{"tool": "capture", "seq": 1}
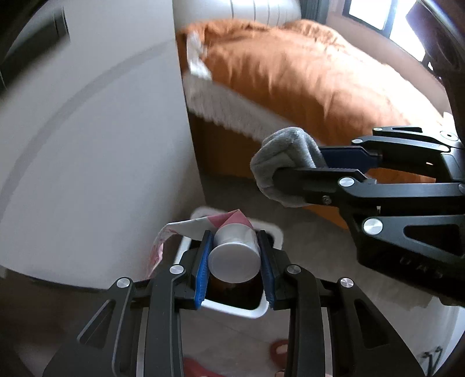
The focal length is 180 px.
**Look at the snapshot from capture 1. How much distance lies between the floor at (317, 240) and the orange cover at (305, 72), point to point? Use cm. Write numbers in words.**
fifty-four centimetres

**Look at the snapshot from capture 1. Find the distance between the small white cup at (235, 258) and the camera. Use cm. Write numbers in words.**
nine centimetres

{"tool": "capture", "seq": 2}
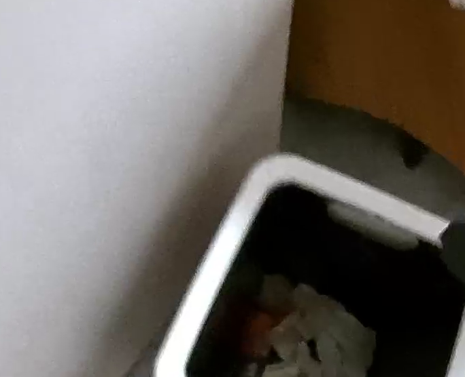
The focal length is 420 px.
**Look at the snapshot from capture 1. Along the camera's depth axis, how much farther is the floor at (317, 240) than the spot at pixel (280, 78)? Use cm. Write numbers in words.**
twenty-nine centimetres

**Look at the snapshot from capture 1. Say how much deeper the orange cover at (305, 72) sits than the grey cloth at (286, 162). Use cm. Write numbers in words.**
twenty-three centimetres

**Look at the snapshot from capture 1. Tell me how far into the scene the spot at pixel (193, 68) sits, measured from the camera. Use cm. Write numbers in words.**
twenty-eight centimetres

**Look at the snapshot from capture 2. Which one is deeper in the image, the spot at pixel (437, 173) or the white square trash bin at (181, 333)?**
the spot at pixel (437, 173)

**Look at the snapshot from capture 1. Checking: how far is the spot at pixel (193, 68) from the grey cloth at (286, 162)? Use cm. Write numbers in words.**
thirty-two centimetres

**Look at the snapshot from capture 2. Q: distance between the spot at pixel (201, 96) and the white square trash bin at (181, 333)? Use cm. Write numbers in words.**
sixteen centimetres

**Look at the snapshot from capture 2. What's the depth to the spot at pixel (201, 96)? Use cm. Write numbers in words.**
twenty-six centimetres

